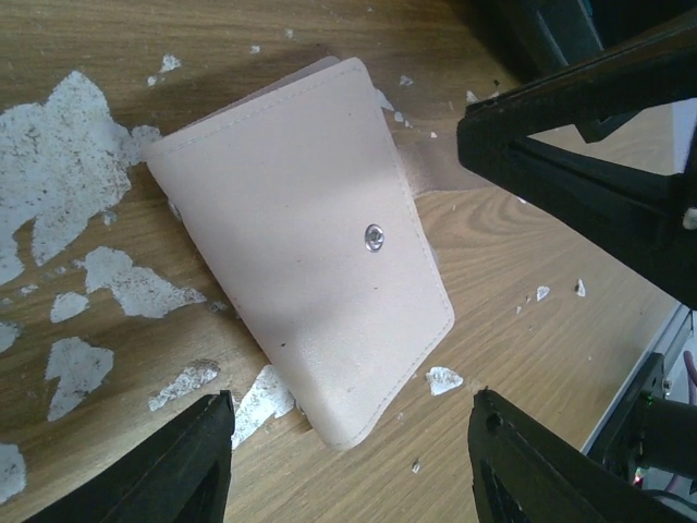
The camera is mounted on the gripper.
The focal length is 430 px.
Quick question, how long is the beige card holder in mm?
104 mm
